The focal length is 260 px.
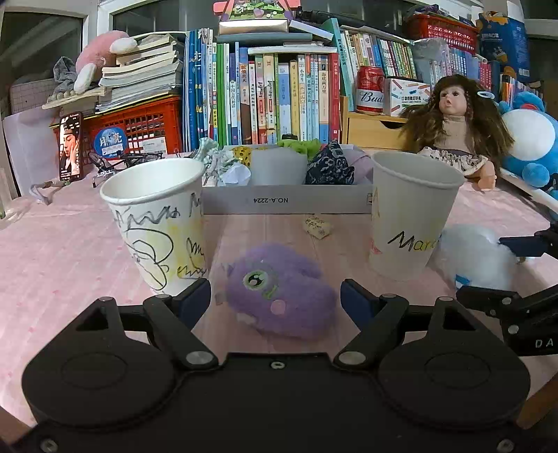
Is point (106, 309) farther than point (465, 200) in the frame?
No

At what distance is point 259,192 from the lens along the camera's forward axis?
27.7 centimetres

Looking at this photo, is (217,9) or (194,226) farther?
(217,9)

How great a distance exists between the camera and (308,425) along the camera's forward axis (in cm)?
3.8

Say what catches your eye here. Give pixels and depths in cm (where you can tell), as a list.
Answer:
- paper cups [157, 223]: 14.2 cm
- gray box [286, 204]: 28.6 cm
- purple plush toy [279, 296]
- desk [70, 251]: 22.5 cm

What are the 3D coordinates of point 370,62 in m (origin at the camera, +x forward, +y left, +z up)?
(0.534, -0.231, 0.391)

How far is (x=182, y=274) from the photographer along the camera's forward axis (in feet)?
0.565

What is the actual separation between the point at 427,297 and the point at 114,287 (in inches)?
10.04

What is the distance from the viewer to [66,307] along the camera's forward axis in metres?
0.155

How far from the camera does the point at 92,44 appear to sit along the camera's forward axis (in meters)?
0.395

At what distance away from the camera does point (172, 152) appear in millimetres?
537

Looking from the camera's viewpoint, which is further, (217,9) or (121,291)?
(217,9)

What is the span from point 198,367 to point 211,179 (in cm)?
31.0

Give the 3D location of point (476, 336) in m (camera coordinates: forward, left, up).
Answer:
(0.055, -0.060, -0.035)

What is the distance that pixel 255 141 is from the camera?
23.35 inches

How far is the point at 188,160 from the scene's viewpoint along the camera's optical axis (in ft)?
0.598

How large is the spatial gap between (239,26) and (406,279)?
1.961 ft

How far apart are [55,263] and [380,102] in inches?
25.60
